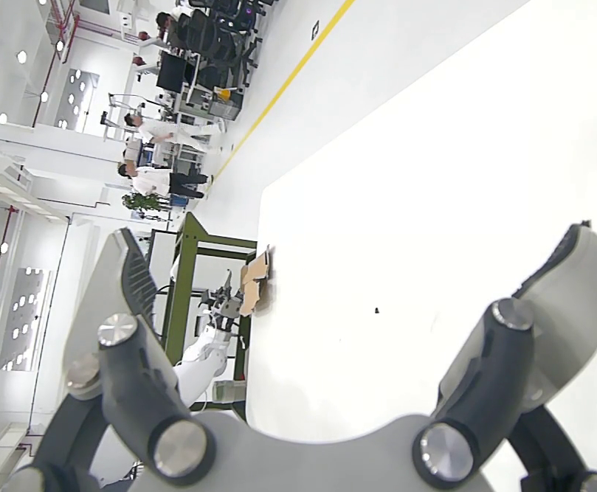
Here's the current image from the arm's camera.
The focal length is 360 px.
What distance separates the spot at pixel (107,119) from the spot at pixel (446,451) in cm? 694.1
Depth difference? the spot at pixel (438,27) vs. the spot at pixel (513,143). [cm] 98.3
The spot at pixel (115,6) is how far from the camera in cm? 585.3
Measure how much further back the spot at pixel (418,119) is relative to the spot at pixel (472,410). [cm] 34.2
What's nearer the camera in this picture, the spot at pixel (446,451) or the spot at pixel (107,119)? spot at pixel (446,451)
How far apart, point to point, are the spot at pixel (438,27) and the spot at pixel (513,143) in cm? 131.6
